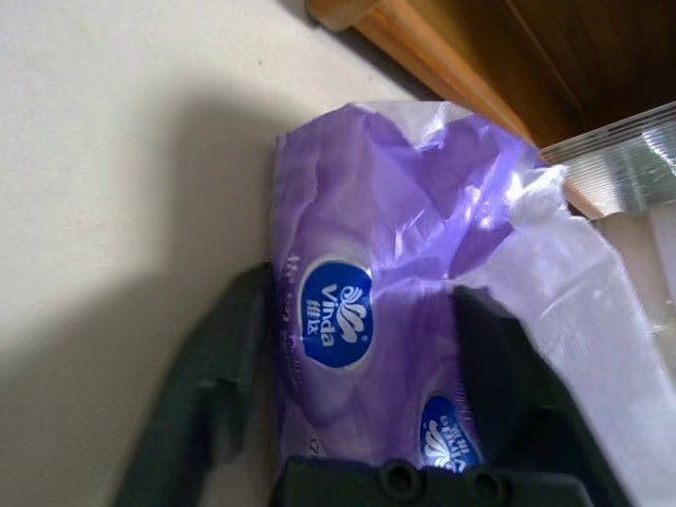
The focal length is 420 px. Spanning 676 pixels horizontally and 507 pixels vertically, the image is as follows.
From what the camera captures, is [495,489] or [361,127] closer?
[495,489]

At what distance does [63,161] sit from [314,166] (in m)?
0.06

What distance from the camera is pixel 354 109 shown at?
0.11 metres

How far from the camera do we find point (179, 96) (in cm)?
11.5

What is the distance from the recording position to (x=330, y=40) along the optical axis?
6.52 inches

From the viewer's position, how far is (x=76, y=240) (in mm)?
90

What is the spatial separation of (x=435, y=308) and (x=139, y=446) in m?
0.07

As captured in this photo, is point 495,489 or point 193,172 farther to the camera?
point 193,172

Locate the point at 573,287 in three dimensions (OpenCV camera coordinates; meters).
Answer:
(0.080, 0.011, 0.141)

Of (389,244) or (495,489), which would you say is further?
(389,244)

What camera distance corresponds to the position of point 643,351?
5.67 inches

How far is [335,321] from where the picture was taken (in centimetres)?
9.5

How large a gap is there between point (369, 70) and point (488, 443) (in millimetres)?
156

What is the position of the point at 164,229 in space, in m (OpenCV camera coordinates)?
(-0.044, -0.007, 0.104)

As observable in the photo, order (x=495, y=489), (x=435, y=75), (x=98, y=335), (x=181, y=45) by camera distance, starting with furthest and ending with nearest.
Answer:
1. (x=435, y=75)
2. (x=181, y=45)
3. (x=98, y=335)
4. (x=495, y=489)

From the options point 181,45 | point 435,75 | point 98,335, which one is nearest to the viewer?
point 98,335

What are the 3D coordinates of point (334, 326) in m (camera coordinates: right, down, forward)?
(-0.001, 0.016, 0.095)

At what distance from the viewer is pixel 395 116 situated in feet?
0.38

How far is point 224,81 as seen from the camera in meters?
0.13

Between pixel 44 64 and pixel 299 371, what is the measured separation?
0.09m

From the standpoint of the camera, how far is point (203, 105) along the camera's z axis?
0.393ft

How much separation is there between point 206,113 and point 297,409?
0.09m

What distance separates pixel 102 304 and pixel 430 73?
0.541 ft
